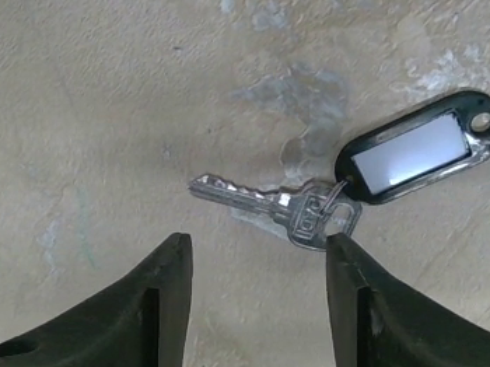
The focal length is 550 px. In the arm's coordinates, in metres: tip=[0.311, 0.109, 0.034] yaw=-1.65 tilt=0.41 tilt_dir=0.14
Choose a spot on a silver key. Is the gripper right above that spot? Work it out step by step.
Silver key: at (301, 210)
Where the gripper would land: (266, 200)
Gap right in the picture ≈ 0.011 m
Gap up in the picture ≈ -0.003 m
Picture right, in the arm's axes = (cos(yaw), sin(yaw)) = (cos(-1.65), sin(-1.65)) = (-0.079, -0.997)
Picture up, in the arm's axes = (-sin(yaw), cos(yaw)) = (0.997, -0.079)
Move = gap right × picture right + gap up × picture up = 0.011 × (-0.079, -0.997) + (-0.003) × (0.997, -0.079) = (-0.004, -0.011) m
Goal = tip + move = (0.311, 0.109) + (-0.004, -0.011) = (0.307, 0.098) m
Distance to move = √((-0.004)² + (-0.011)²) = 0.012 m
Lined up (within 0.02 m)? 0.012 < 0.02, so yes
